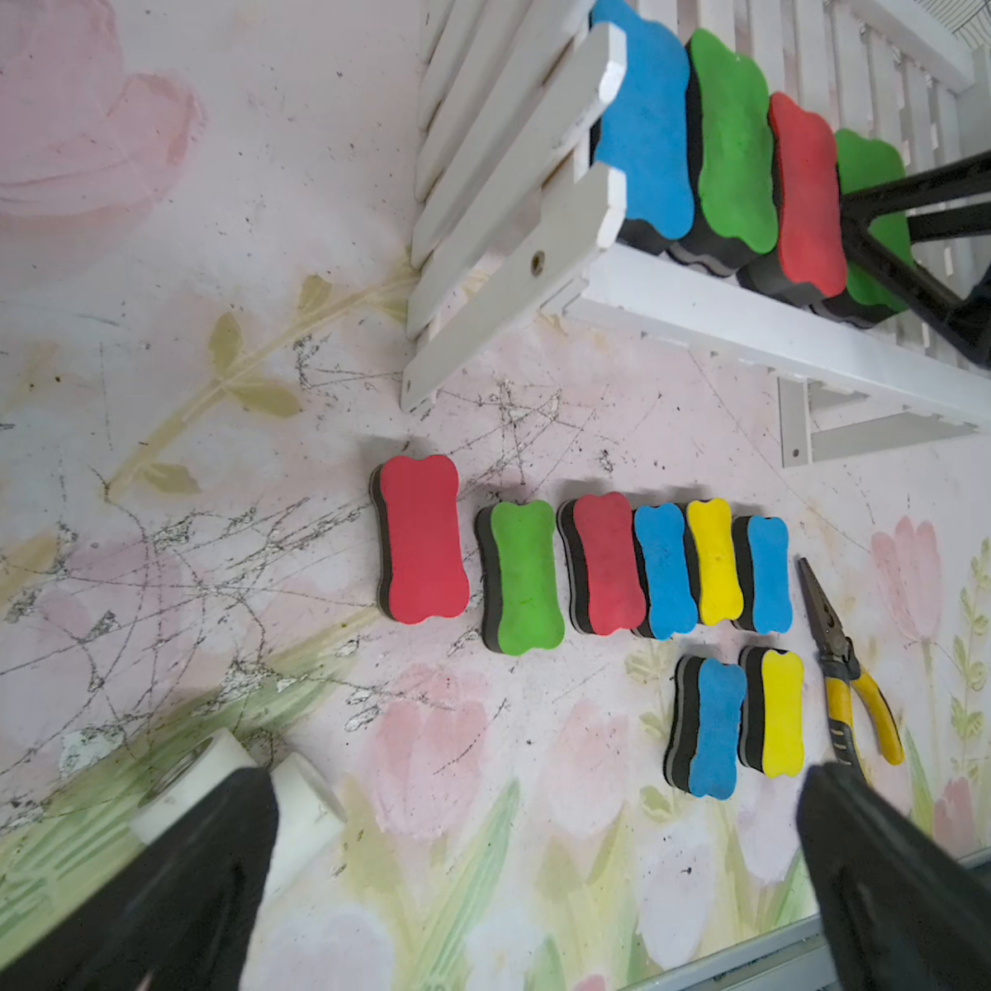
the red eraser @ x=424, y=590 distance (gripper tips) ... 164 mm.
